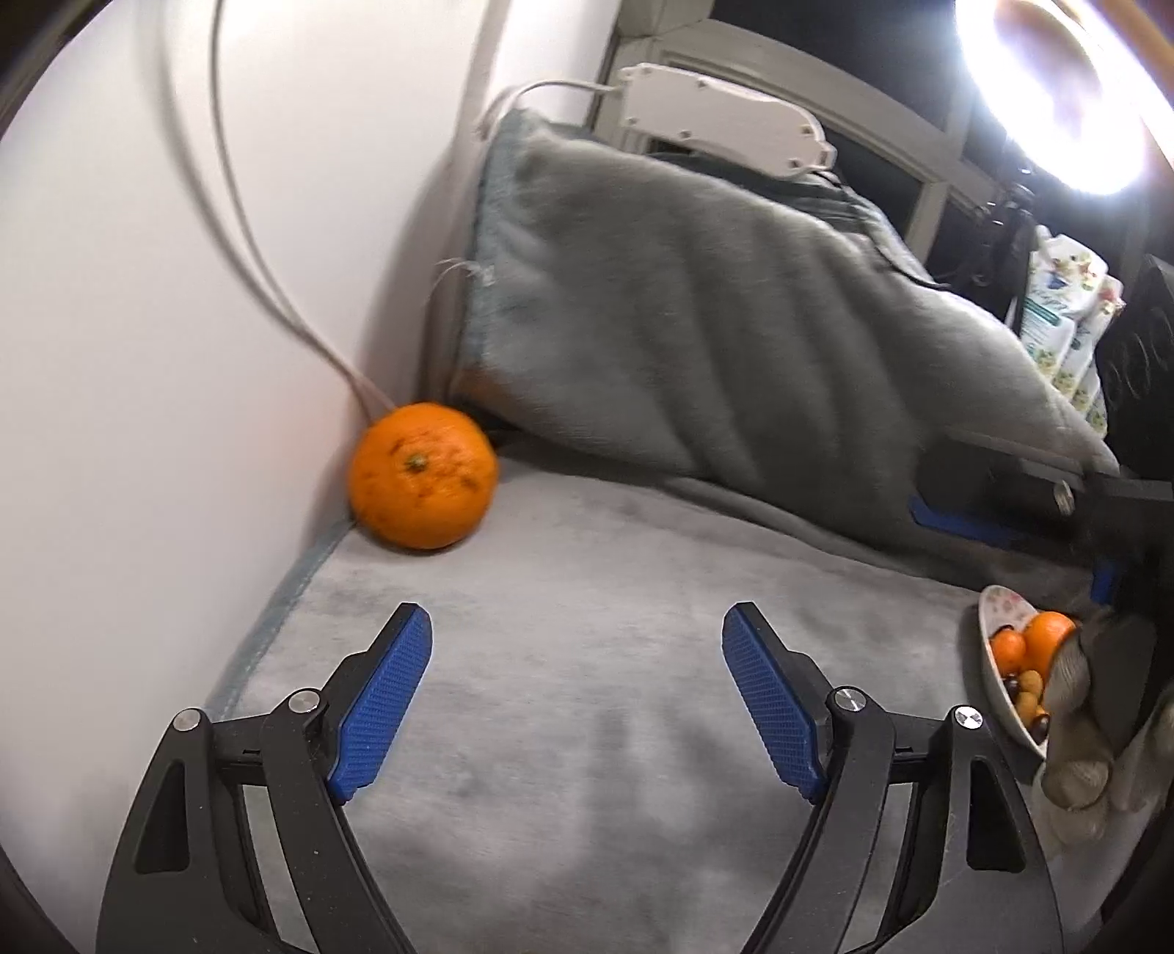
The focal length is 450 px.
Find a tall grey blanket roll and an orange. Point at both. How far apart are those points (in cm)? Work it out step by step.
Tall grey blanket roll: at (670, 319), depth ≈ 23.7 cm
Orange: at (422, 478), depth ≈ 19.5 cm
Offset in the image plane ≈ 15.2 cm
Depth offset = 23.7 - 19.5 = 4.2 cm
Distance = sqrt(offset in the image plane^2 + depth offset^2) = sqrt(15.2^2 + 4.2^2) = 15.8 cm
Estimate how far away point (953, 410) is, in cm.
20.9
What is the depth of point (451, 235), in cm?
23.8
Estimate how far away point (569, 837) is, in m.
0.126
